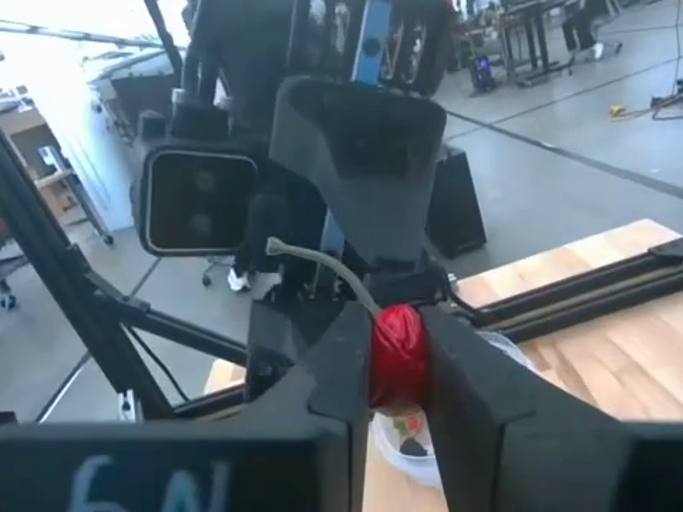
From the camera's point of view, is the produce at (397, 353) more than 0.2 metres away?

No.

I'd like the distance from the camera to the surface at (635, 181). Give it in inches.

The depth is 103.6 inches.

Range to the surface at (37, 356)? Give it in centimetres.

334.3 centimetres or so.

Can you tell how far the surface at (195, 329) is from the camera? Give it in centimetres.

It's 56.3 centimetres away.

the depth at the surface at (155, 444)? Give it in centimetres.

I'd say 3.5 centimetres.

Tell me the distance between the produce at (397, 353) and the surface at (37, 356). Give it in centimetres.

Around 396.7 centimetres, point to point.

